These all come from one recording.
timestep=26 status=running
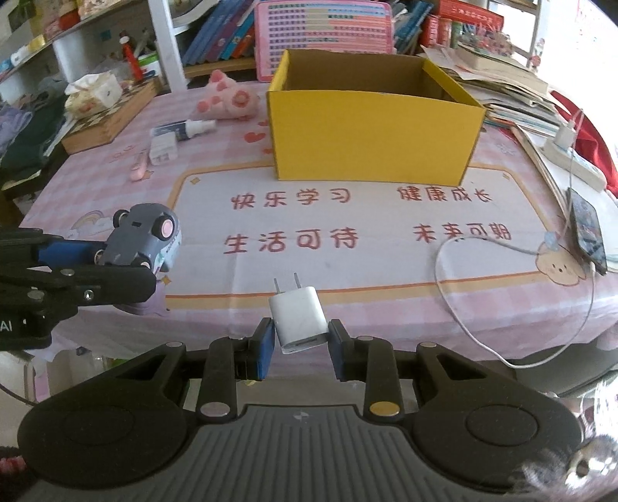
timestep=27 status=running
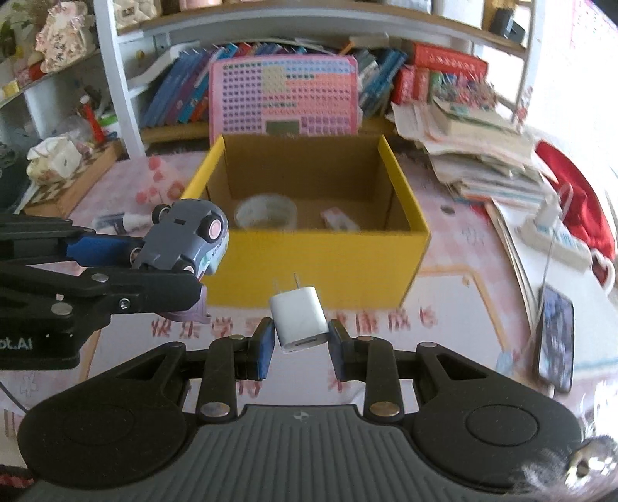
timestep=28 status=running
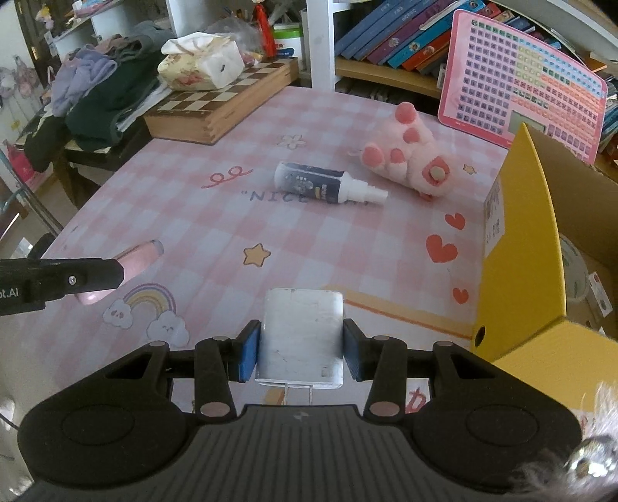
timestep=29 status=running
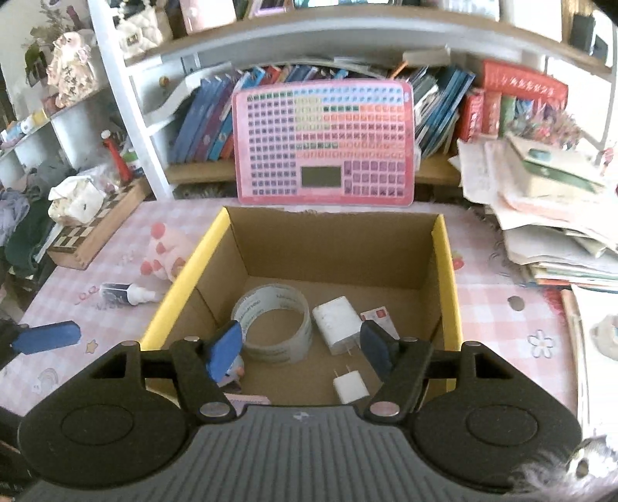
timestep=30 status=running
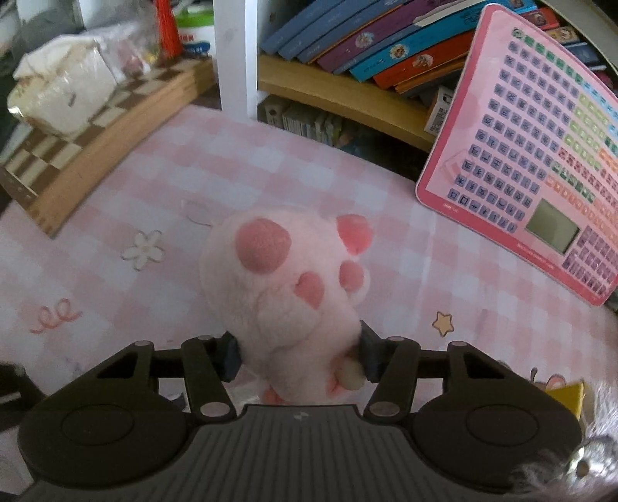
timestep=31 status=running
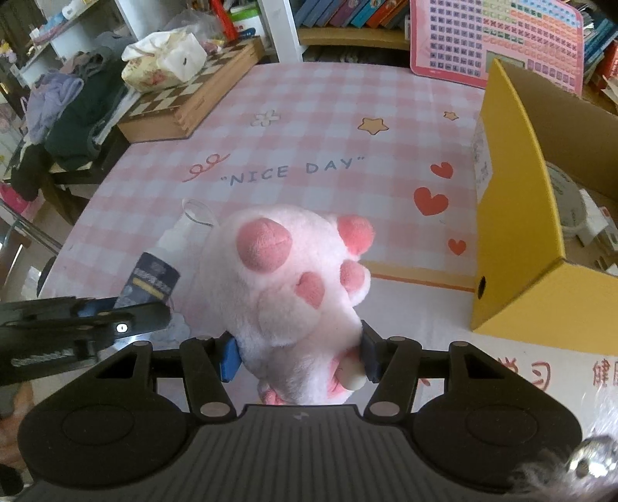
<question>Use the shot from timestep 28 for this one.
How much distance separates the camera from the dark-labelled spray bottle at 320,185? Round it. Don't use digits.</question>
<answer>Twenty-eight centimetres.</answer>
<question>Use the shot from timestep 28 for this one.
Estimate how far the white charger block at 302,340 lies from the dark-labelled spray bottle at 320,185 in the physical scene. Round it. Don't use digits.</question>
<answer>Nineteen centimetres.</answer>
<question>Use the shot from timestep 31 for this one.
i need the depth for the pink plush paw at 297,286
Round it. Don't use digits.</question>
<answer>Ten centimetres.</answer>
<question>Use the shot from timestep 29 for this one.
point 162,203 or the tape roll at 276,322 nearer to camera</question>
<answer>The tape roll at 276,322.</answer>
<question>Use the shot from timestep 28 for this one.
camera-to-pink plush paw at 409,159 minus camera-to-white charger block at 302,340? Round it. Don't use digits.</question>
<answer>Thirteen centimetres.</answer>
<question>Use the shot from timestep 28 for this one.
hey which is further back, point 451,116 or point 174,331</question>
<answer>Point 451,116.</answer>
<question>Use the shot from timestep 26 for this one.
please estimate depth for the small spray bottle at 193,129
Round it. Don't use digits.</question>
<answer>Forty-one centimetres.</answer>
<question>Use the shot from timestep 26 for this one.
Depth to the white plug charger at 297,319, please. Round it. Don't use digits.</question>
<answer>Fourteen centimetres.</answer>
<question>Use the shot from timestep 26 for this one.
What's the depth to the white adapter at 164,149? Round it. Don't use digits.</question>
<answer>Thirty-eight centimetres.</answer>
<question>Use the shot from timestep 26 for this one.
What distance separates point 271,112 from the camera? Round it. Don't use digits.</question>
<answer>Twenty-seven centimetres.</answer>
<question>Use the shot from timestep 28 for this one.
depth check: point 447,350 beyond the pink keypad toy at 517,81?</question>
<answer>No.</answer>
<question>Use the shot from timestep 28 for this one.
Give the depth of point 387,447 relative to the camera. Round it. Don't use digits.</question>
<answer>Five centimetres.</answer>
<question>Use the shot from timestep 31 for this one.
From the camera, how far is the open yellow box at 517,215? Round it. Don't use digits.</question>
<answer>Thirteen centimetres.</answer>
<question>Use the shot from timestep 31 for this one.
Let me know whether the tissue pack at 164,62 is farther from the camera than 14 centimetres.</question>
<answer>Yes.</answer>
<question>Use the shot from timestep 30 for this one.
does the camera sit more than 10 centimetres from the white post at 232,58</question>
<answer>Yes.</answer>
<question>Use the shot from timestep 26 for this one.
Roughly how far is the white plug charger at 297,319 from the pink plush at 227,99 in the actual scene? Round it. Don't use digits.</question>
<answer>Forty-one centimetres.</answer>
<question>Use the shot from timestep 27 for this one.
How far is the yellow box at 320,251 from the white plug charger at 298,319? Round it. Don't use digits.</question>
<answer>Twelve centimetres.</answer>
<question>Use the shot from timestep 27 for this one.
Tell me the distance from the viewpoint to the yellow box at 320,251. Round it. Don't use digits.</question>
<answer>Twenty-five centimetres.</answer>
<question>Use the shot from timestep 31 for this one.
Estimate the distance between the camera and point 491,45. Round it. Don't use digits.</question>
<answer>Twenty-seven centimetres.</answer>
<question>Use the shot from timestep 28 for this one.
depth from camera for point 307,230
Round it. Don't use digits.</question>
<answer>Twenty-eight centimetres.</answer>
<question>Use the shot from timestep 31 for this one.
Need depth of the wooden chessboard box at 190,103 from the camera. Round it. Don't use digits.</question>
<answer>Thirty-four centimetres.</answer>
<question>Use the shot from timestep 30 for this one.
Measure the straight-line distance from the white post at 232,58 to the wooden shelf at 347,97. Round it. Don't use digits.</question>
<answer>Thirteen centimetres.</answer>
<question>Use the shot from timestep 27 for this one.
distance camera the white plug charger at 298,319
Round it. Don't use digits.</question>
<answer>Fourteen centimetres.</answer>
